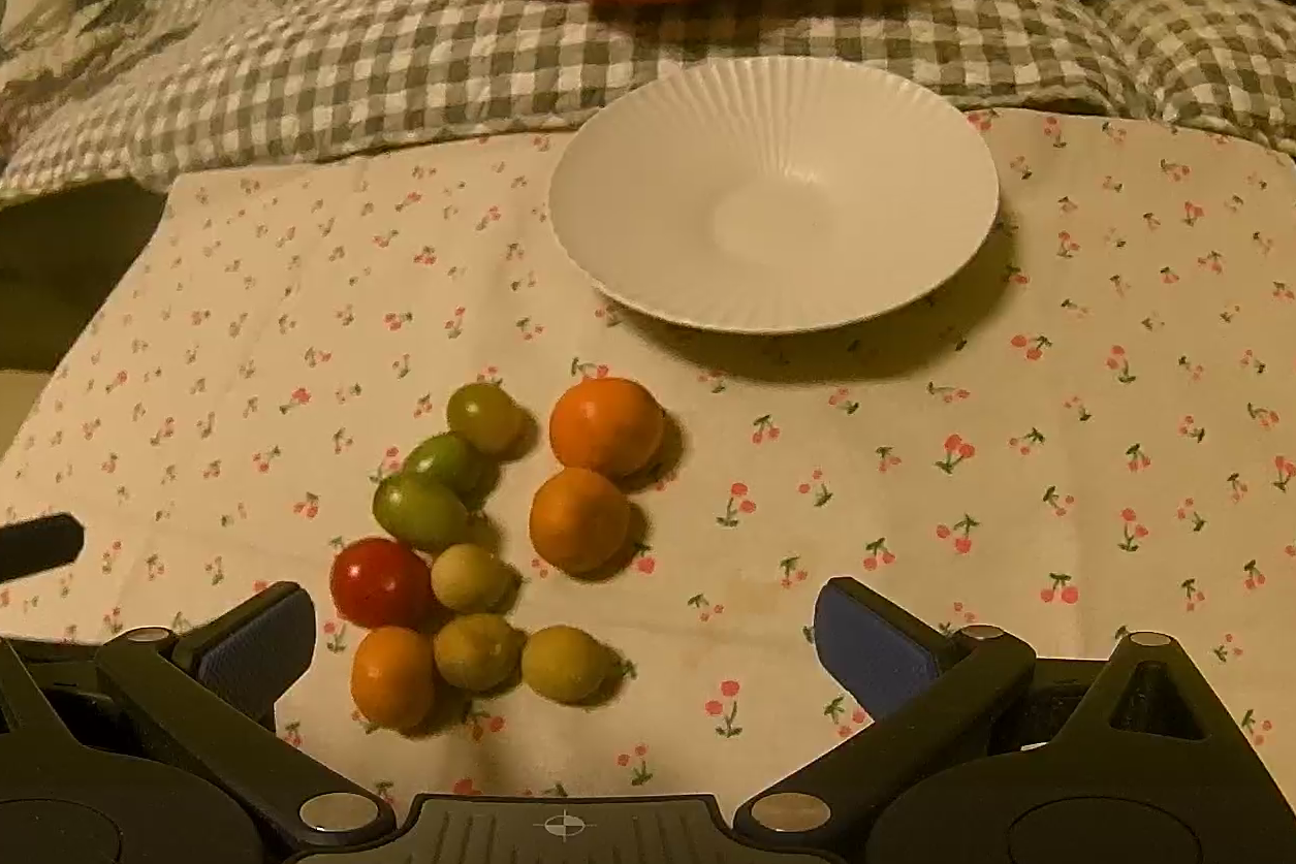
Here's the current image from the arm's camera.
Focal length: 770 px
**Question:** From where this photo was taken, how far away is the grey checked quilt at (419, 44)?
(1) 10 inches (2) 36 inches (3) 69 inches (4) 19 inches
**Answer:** 4

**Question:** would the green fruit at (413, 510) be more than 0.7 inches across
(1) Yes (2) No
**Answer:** 1

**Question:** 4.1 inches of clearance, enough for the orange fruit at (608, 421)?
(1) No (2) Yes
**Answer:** 2

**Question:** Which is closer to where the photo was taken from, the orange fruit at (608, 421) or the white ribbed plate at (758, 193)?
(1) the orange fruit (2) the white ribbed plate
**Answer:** 1

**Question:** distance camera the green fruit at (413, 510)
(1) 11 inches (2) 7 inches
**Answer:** 1

